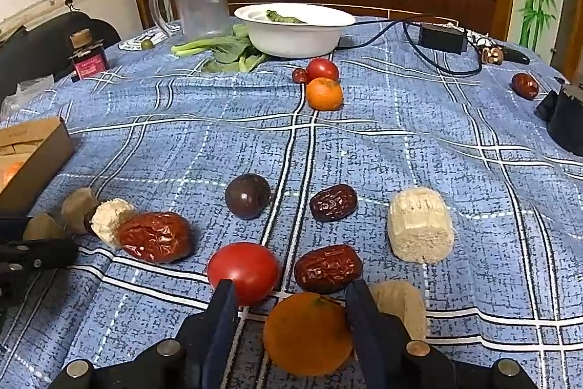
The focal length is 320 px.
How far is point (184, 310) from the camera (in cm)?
14.5
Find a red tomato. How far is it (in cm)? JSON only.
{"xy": [243, 263], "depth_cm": 13.5}
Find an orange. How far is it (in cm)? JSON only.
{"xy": [306, 334], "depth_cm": 10.3}
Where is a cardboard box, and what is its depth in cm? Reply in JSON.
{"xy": [41, 145], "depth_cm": 21.7}
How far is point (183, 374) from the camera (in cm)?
6.7
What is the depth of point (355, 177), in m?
0.203
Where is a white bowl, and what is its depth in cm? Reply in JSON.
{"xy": [312, 38], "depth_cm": 32.2}
